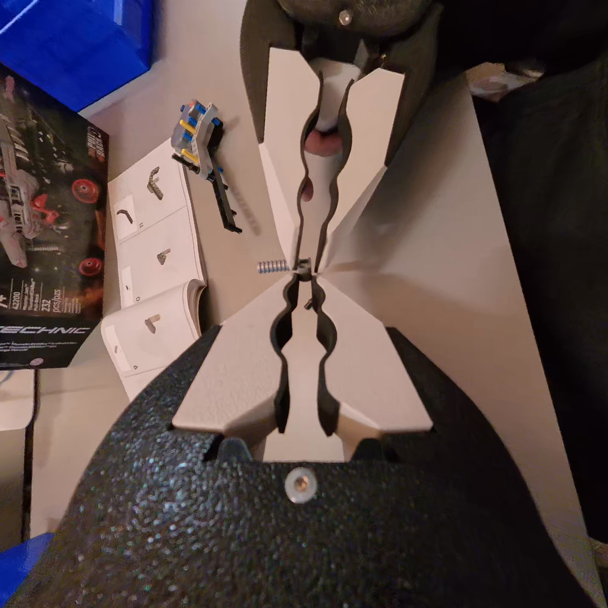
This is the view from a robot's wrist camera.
- farther target (the little ridged spring seen at column 272, row 266, the black set box seen at column 41, row 229): the black set box
- closer to viewer the partly built grey model seen at column 202, row 141 vs the desk seen at column 413, row 229: the desk
- the open instruction booklet seen at column 153, row 229 range from camera: 31.5 cm
